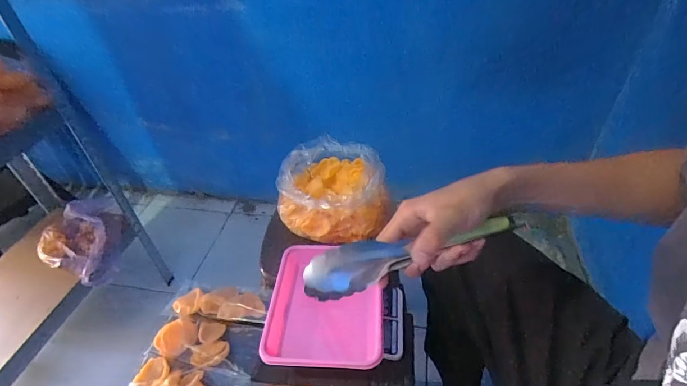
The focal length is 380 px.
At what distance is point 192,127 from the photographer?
1.543 metres

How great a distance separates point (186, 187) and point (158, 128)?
31.3cm

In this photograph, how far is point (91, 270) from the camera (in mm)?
968

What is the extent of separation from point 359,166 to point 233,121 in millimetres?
693

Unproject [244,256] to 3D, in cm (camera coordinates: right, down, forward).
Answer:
(-38.4, 24.3, 144.3)

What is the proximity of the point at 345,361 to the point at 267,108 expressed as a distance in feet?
2.966

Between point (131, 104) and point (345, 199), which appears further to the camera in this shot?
point (131, 104)

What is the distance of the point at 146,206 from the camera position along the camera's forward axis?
1.763 m

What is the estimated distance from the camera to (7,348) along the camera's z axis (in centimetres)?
83.2

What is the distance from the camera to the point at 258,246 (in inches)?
57.80

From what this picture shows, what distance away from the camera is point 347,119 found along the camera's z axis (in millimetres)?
1269

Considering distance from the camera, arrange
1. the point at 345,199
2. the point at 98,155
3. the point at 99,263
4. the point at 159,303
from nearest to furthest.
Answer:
the point at 345,199 → the point at 99,263 → the point at 159,303 → the point at 98,155

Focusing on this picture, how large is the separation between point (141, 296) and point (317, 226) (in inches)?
35.64

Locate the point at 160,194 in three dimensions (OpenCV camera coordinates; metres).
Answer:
(-0.873, 0.007, 1.778)

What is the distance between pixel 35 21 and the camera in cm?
118.4

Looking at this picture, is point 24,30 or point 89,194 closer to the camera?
point 24,30

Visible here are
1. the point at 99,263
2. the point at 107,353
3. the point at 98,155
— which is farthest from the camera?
the point at 98,155

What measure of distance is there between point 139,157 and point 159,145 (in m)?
0.123

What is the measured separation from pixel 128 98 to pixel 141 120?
11.2 cm

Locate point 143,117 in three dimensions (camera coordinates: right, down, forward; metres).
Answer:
(-0.810, -0.305, 1.503)

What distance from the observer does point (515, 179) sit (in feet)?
1.238

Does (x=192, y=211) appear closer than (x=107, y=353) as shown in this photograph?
No

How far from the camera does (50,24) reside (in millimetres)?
1192
